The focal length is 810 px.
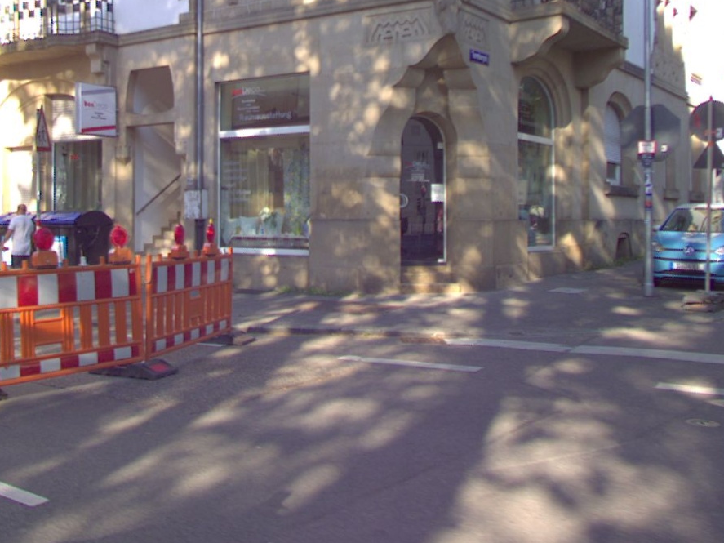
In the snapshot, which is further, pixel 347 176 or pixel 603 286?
pixel 603 286

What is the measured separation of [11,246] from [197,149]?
12.8ft

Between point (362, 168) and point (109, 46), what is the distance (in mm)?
6041

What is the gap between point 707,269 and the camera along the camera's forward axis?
14.9 metres

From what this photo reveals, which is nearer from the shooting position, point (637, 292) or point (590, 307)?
point (590, 307)

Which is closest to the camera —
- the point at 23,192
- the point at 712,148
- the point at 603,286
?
the point at 712,148

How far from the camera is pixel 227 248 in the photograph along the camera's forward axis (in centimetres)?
1536

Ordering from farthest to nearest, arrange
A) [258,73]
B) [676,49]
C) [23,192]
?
[676,49] → [23,192] → [258,73]

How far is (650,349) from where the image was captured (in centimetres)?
963

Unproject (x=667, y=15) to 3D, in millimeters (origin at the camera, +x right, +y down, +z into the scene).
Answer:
(8500, -7058, 23994)

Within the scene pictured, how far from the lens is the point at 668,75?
23638 mm

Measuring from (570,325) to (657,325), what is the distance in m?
1.10

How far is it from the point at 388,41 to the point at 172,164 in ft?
20.4

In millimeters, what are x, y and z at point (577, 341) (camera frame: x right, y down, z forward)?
(2512, 783, 10361)

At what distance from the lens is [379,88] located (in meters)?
13.4

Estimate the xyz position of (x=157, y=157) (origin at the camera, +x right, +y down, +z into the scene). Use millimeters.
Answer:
(-4345, -2341, 16803)

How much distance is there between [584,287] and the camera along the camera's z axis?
1578cm

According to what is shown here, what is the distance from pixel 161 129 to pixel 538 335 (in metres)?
8.27

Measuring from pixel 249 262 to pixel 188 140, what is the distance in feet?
8.40

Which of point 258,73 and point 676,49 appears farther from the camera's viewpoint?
point 676,49

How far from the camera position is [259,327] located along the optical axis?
37.4 feet

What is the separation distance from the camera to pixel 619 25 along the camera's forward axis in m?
17.4

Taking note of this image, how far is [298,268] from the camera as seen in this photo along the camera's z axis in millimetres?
14281
